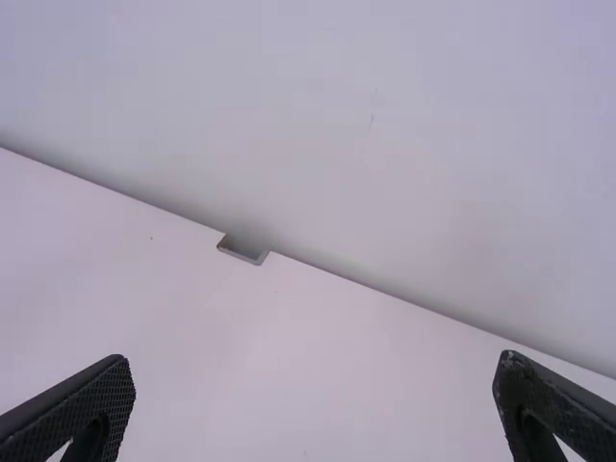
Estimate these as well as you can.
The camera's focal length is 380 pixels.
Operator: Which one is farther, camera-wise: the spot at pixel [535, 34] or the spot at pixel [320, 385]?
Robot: The spot at pixel [320, 385] is more distant.
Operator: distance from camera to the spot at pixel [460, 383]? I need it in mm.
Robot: 394 millimeters.
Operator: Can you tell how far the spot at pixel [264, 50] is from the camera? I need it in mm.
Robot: It's about 363 millimeters away.
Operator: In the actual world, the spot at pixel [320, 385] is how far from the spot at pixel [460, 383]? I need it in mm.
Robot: Best guess: 150 millimeters.
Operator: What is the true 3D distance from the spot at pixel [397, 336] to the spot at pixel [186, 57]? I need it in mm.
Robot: 382 millimeters or so.
